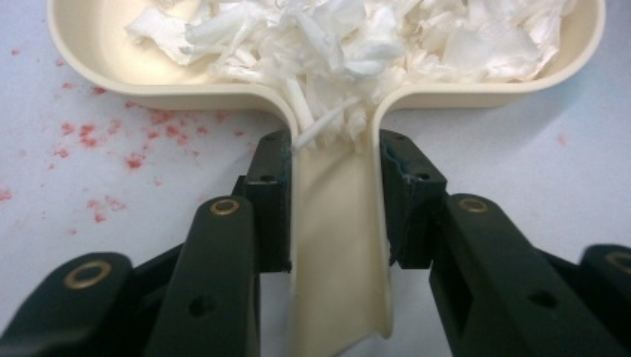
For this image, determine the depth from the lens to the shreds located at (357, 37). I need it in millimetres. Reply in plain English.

Depth: 97 mm.

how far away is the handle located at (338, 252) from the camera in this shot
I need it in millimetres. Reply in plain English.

About 97 mm from the camera.

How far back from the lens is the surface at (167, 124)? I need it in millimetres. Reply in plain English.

114 mm from the camera.

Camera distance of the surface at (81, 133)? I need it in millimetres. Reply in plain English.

Around 114 mm.

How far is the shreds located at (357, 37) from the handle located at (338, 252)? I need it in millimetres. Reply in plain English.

65 mm or so.

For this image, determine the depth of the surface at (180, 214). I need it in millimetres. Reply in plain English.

It's roughly 109 mm from the lens.

